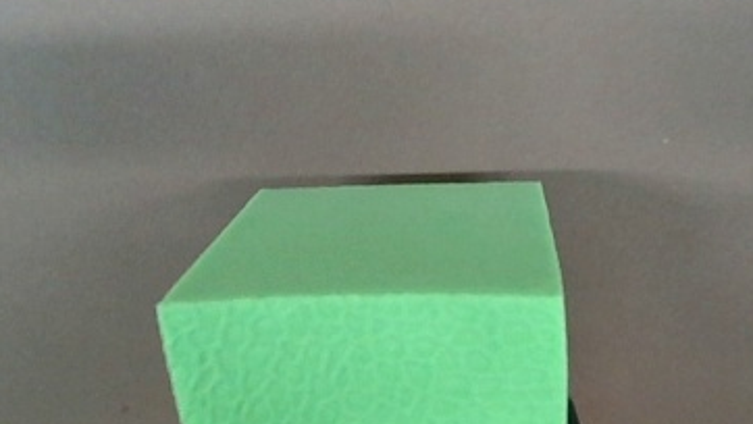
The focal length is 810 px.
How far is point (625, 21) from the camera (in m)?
0.184
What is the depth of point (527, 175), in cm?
19.4
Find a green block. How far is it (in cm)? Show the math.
Pixel: (365, 337)
Endpoints: (181, 419), (564, 403)
Apparent span = √((564 - 181)² + (419 - 403)²) = 383 px
Physical span ≈ 5.8 cm
Distance = focal length × physical span / apparent span = 810 × 5.8 / 383 = 12.3 cm
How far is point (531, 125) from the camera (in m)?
0.191
